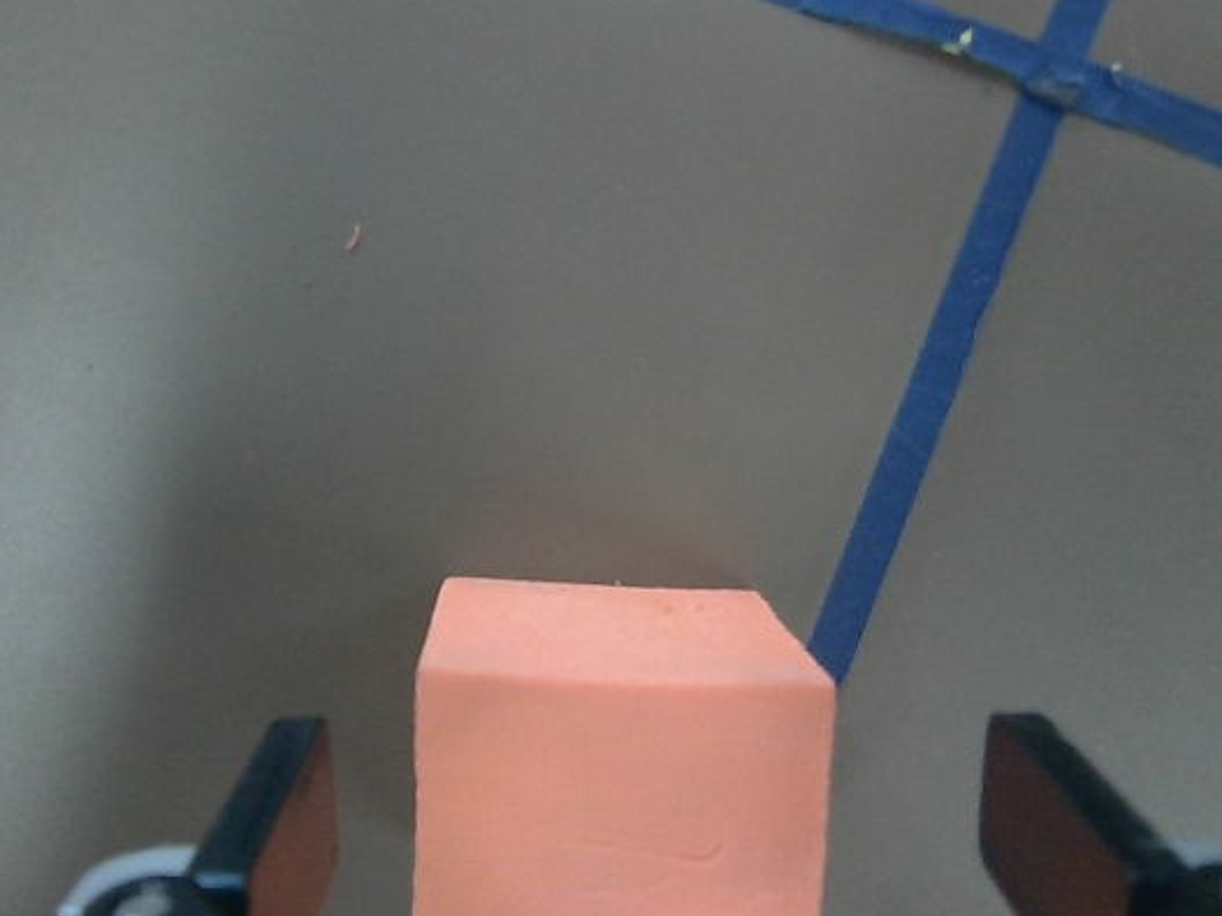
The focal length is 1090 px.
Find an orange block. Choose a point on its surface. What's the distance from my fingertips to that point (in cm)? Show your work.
Where the fingertips would meet: at (653, 747), depth ≈ 15.9 cm
Orange block: at (627, 740), depth ≈ 16.1 cm
Forward = object depth - fingertip depth = 16.1 - 15.9 = 0.2 cm
Right of the fingertips ≈ -0.4 cm
Down from the fingertips ≈ -0.1 cm
Distance = sqrt(forward^2 + right^2 + down^2) = sqrt(0.2^2 + (-0.4)^2 + (-0.1)^2) = 0.5 cm
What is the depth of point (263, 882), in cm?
11.6
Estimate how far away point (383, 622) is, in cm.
21.8
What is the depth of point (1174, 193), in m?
0.214
